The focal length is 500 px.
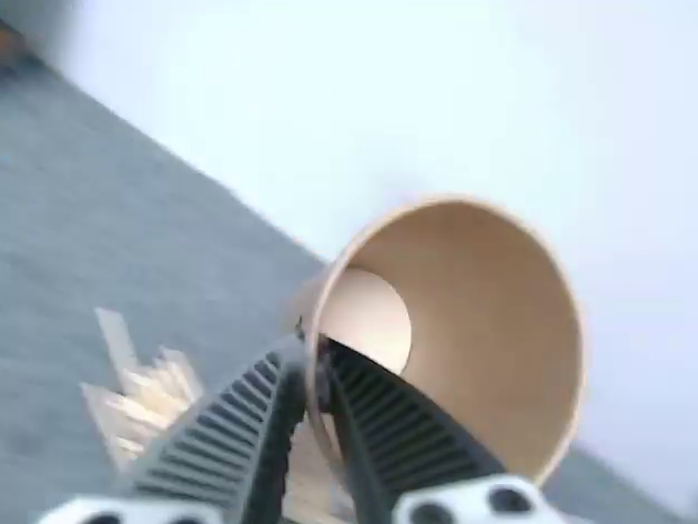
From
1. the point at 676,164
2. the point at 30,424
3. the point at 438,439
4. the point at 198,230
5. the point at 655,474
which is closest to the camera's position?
the point at 438,439

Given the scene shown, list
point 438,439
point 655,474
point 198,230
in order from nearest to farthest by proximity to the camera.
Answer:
point 438,439
point 198,230
point 655,474

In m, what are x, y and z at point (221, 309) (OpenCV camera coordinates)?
(-0.113, 0.042, 0.443)

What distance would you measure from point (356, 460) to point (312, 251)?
454 millimetres

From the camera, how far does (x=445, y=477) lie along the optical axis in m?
0.084

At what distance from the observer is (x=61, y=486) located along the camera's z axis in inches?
12.33

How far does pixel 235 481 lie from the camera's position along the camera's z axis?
0.083 metres

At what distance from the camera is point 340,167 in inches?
19.18

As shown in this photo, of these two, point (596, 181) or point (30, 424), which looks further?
point (596, 181)

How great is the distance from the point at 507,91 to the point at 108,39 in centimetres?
36.0

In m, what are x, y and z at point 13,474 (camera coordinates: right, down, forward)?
(-0.204, 0.130, 0.302)

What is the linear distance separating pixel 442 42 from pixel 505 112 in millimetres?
77

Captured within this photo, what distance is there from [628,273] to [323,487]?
342mm

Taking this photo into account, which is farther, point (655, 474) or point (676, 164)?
point (655, 474)

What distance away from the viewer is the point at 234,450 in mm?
90

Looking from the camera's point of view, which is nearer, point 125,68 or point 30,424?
point 30,424

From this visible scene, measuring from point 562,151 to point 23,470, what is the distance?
0.452m

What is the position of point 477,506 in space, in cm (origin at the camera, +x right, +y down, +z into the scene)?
(1.9, 3.5, 7.3)

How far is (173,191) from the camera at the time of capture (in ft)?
1.579

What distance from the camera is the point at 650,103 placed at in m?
0.378

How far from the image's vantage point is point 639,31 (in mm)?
349

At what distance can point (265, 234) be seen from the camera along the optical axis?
0.517 meters

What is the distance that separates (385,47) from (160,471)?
0.385 m
